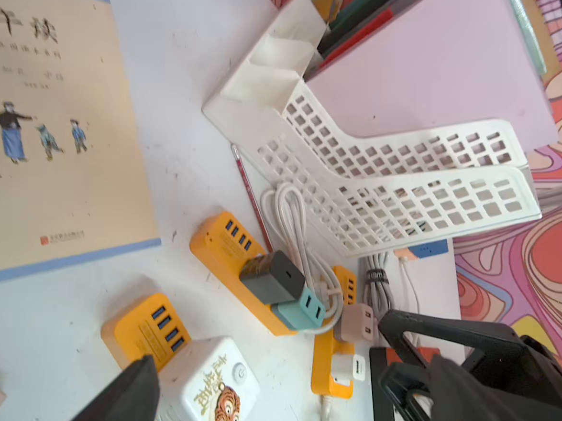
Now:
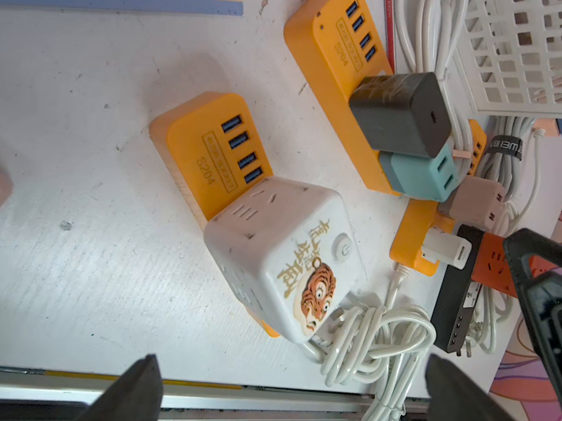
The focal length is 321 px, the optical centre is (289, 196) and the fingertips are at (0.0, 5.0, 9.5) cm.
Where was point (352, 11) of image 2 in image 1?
[229, 225]
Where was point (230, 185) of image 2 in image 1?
[160, 355]
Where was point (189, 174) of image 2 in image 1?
[131, 353]
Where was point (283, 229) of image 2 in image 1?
[194, 367]
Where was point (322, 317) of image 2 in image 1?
out of view
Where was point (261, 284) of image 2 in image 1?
[183, 408]
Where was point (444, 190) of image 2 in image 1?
[317, 319]
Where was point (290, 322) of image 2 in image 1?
out of view
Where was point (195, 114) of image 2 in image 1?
[132, 312]
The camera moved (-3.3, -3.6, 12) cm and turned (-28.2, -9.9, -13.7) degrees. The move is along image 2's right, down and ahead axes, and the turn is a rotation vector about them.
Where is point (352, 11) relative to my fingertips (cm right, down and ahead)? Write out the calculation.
Match in image 1: (229, 225)
Lens distortion: small
Without the rotation = (229, 225) rotated by (28.2, 9.9, 13.7) degrees = (298, 52)
Shift in x = 298 − 352 = -54 px
Pixels from centre = 298 − 289 = 9 px
Depth = (focal length × move right − pixels from centre × move ahead) ÷ shift = (321 × (-3.3) − 9 × 12) ÷ (-54) = (-1059.3 − 108) ÷ (-54) = -1167.3 ÷ (-54) = 21.6 cm
Right of the camera ≈ 4.3 cm
Down from the camera ≈ -11.7 cm
Offset = (right, down, depth) − fingertips = (4.3, -11.7, 21.6) − (0.0, 5.0, 9.5) = (4.3, -16.7, 12.1) cm
Between the fingers? no
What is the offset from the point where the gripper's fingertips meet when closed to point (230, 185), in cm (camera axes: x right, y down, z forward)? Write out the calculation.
Match in image 1: (160, 355)
Lens distortion: small, but non-square pixels can throw off triangulation
Estimated depth ≈ 18.4 cm
Right of the camera = (x − centre x) × depth ÷ focal length = (230 − 289) × 18.4 ÷ 321 = -3.4 cm
Down from the camera = (y − centre y) × depth ÷ focal length = (185 − 196) × 18.4 ÷ 321 = -0.6 cm
Offset = (right, down, depth) − fingertips = (-3.4, -0.6, 18.4) − (0.0, 5.0, 9.5) = (-3.4, -5.6, 8.9) cm
Between the fingers? no
